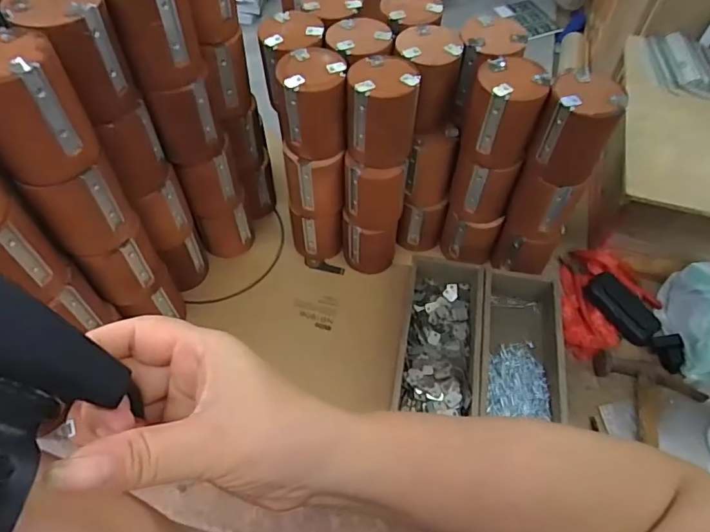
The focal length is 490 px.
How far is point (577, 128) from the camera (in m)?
0.538
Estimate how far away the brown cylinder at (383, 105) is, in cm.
57.6
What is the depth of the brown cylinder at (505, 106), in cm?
59.0
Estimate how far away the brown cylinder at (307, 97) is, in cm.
58.2
